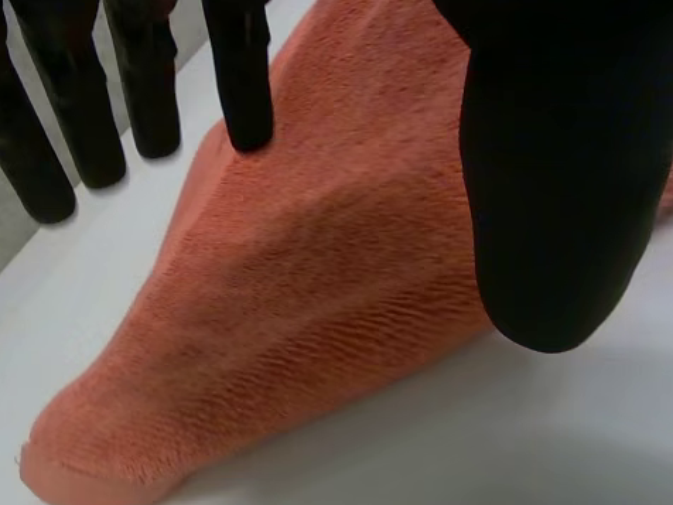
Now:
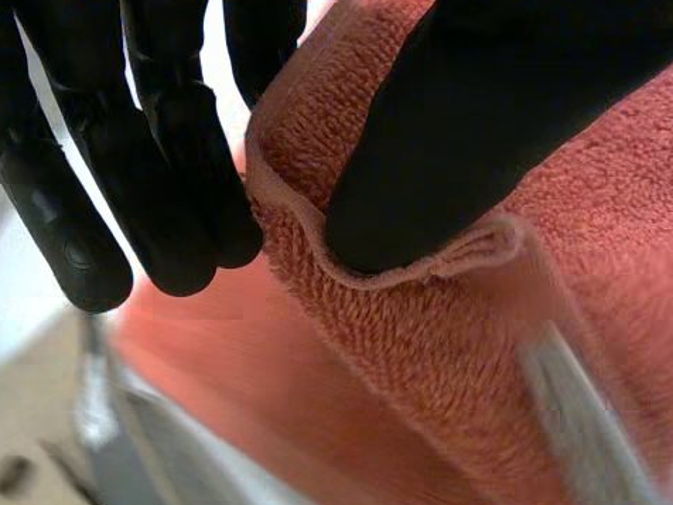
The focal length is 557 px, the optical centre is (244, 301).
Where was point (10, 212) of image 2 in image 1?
out of view
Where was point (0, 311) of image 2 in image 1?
out of view
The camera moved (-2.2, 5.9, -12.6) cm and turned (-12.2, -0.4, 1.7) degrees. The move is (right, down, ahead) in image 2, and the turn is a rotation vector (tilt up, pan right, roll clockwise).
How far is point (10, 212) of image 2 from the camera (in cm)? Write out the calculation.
Same point in image 1: out of view, so can't triangulate
Estimated depth ≈ 64.4 cm
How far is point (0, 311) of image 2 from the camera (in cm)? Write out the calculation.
Same point in image 1: out of view, so can't triangulate
Estimated depth ≈ 49.2 cm
